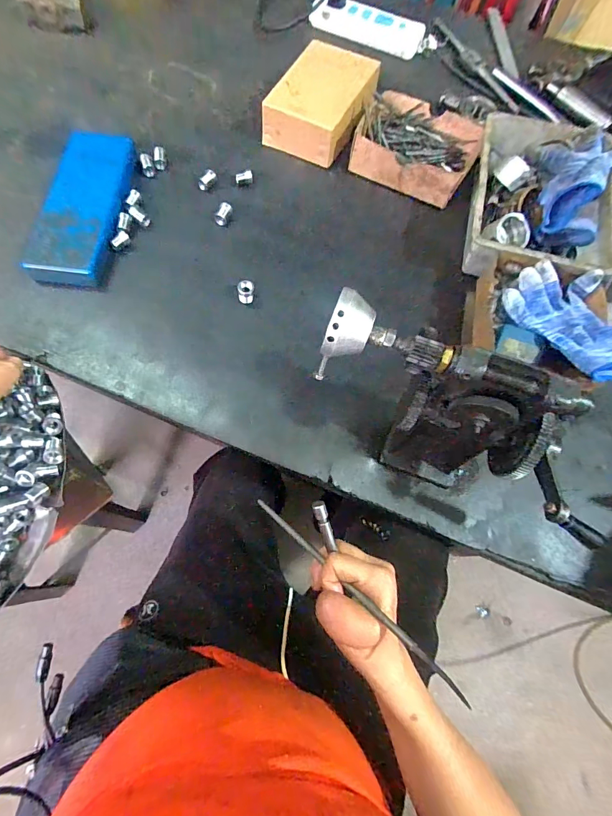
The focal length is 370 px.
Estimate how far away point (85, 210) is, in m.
0.495
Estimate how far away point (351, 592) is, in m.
0.317
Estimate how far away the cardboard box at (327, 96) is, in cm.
57.3
